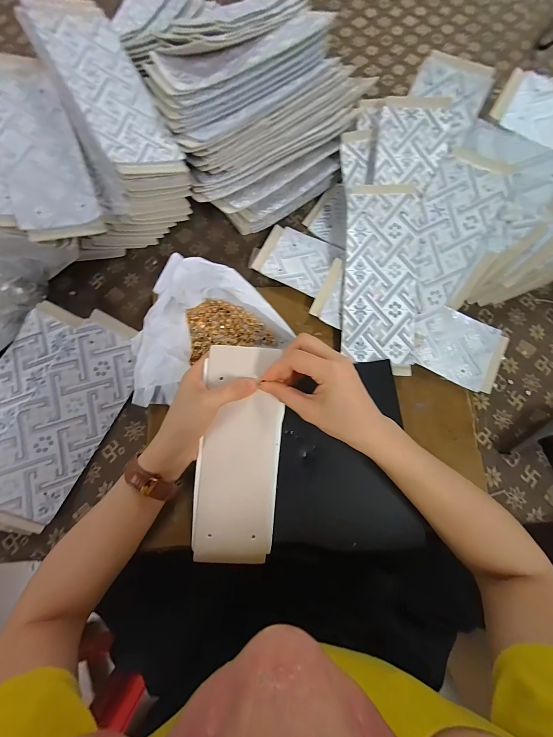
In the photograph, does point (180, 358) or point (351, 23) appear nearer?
point (180, 358)

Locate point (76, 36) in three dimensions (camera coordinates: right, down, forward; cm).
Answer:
(-24.7, -41.1, 37.9)

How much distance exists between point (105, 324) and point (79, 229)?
119 millimetres

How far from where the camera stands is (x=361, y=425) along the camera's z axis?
29.7 cm

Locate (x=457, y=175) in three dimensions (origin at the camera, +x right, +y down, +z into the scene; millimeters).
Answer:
(234, -248, 395)

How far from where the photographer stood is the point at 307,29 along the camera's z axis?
40.3 cm

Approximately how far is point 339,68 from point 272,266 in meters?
0.282

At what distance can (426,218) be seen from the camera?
1.306 ft

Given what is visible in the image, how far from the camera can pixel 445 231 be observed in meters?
0.396

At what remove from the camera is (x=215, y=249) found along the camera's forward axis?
44.4 centimetres

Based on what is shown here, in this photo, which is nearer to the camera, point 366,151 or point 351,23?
point 366,151

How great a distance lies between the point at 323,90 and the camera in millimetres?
418

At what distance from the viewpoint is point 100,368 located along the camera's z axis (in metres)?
0.374

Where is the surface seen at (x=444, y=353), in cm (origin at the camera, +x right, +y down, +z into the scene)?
(22.1, -1.9, 40.3)

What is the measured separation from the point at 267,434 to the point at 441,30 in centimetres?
79.3

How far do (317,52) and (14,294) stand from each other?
20.05 inches

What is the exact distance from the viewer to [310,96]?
0.417 meters

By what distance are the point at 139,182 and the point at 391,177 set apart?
32.1 centimetres

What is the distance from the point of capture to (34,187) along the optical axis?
0.370m

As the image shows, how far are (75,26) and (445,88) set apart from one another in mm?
474

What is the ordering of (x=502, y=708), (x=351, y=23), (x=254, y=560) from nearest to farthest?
(x=502, y=708)
(x=254, y=560)
(x=351, y=23)

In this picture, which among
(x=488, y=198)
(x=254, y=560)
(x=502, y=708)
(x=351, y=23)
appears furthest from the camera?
(x=351, y=23)

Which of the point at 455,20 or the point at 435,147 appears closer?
the point at 435,147
